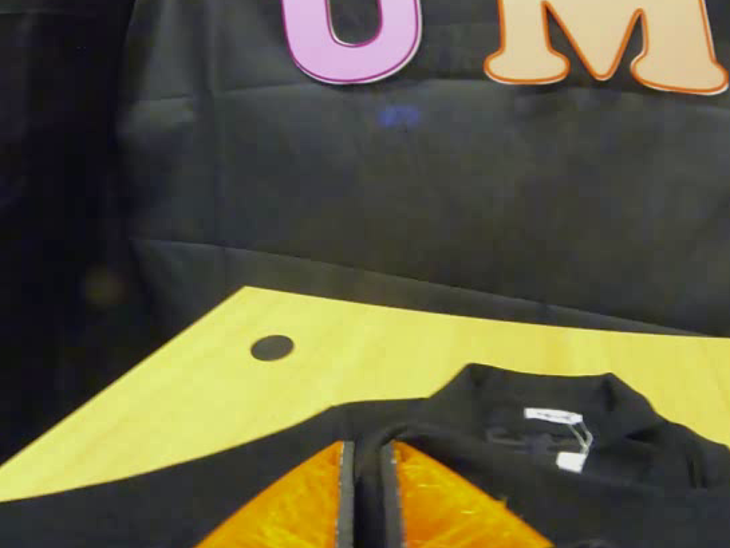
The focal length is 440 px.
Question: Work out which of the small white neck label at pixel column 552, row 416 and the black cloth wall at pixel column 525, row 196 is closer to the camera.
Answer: The small white neck label, I think.

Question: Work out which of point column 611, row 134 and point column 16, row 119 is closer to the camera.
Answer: Point column 611, row 134, I think.

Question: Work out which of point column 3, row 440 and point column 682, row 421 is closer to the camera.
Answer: Point column 682, row 421, I think.

